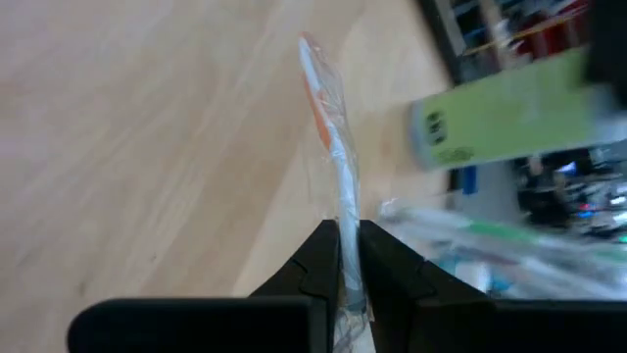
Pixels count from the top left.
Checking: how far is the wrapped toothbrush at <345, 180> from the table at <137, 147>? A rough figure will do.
About 11 cm
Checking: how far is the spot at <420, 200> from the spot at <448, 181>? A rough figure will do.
About 12 cm
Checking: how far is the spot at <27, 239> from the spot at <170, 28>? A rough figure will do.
About 12 cm
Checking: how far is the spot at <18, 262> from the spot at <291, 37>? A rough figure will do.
About 22 cm
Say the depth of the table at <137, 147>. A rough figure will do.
About 15 cm
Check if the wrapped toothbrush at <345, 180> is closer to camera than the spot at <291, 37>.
Yes
